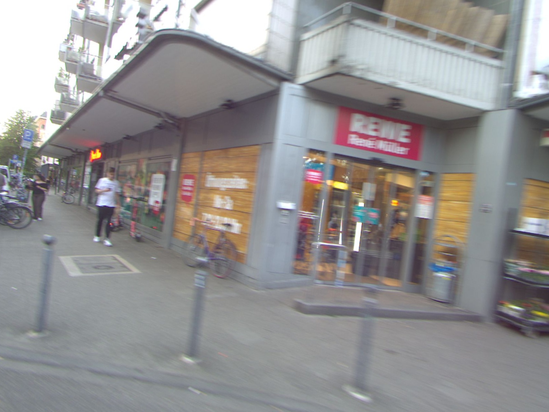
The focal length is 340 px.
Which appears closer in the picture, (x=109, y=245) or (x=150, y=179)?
(x=109, y=245)

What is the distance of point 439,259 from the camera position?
6024 mm

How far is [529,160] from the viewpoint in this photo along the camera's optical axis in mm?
5568

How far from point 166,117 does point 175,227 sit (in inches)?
116

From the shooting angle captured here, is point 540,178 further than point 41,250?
No

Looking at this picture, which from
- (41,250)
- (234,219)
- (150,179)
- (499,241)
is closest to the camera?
(499,241)

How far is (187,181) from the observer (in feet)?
28.3

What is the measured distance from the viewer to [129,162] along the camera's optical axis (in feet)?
43.5

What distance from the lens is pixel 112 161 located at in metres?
15.8

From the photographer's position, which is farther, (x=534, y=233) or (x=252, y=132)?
(x=252, y=132)

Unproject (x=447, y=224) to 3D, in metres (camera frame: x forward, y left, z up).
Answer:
(6.33, -3.29, -0.34)

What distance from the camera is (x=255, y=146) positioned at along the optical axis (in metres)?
6.35

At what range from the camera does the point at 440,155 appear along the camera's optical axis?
6.49m

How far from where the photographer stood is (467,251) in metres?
5.83

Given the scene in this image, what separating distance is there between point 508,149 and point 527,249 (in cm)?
171

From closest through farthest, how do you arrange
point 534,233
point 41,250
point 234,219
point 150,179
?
point 534,233 → point 234,219 → point 41,250 → point 150,179

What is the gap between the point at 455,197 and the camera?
20.4 feet

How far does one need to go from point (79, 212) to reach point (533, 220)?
718 inches

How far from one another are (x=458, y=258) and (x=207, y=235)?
16.3ft

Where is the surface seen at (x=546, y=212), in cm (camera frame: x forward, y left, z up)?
(576, -476, -11)

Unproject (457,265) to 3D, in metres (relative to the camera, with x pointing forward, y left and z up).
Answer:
(5.92, -3.27, -1.02)

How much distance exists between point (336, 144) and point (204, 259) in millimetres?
3652

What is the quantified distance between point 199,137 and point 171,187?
1708mm
